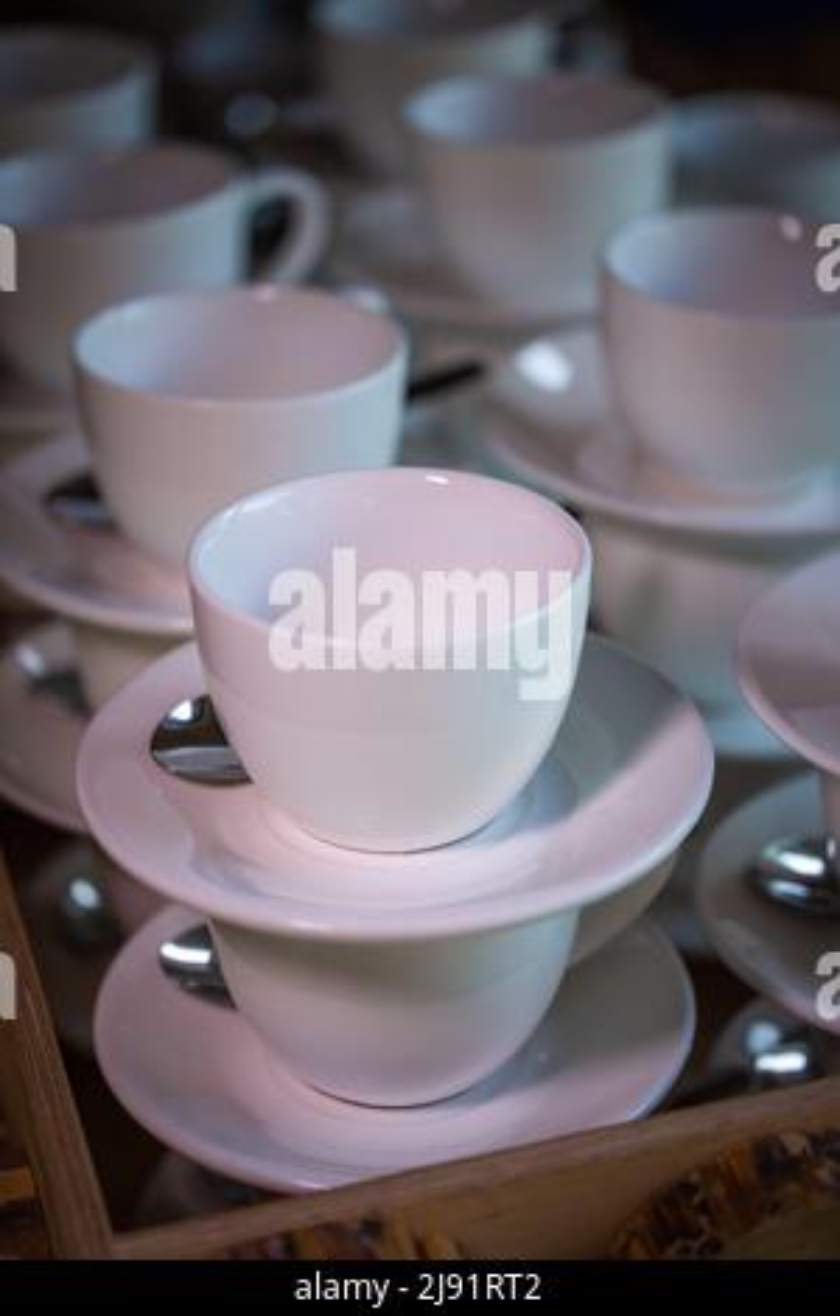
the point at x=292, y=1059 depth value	0.81 m
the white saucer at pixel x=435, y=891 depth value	0.77 m
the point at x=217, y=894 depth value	0.75 m
